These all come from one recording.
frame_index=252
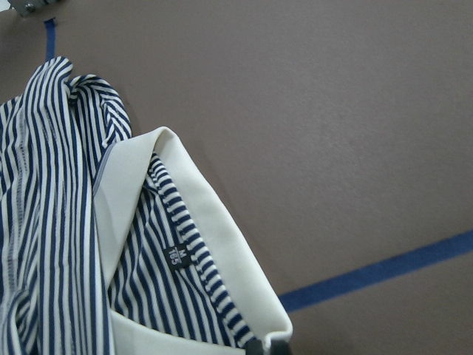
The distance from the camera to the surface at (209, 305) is 180 mm.
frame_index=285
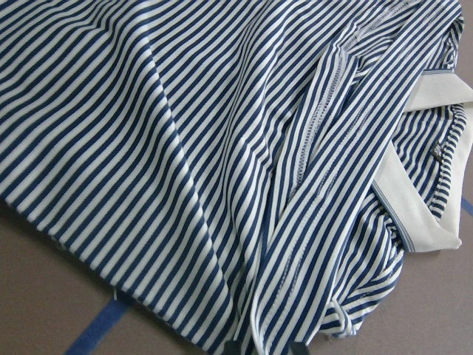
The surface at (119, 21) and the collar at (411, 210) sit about 234 mm from each other.
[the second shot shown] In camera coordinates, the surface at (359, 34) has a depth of 304 mm.
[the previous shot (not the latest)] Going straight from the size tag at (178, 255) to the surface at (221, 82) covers 140 mm.
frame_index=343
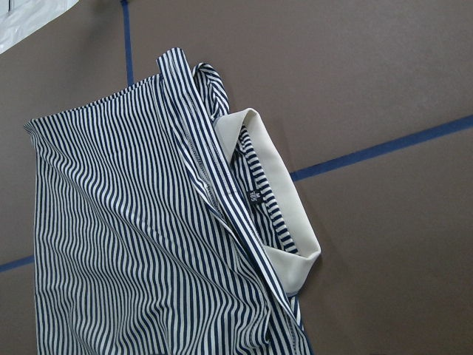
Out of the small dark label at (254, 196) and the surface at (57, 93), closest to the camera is the small dark label at (254, 196).
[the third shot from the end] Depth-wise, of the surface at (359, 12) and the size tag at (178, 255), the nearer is the size tag at (178, 255).
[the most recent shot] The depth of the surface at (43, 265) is 427 mm.
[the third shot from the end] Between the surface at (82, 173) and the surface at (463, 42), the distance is 276 mm.
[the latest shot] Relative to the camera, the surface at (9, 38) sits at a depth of 832 mm.
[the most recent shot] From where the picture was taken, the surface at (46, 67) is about 552 mm away.
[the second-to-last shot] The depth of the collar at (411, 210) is 242 mm.
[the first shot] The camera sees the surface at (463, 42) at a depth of 232 mm.
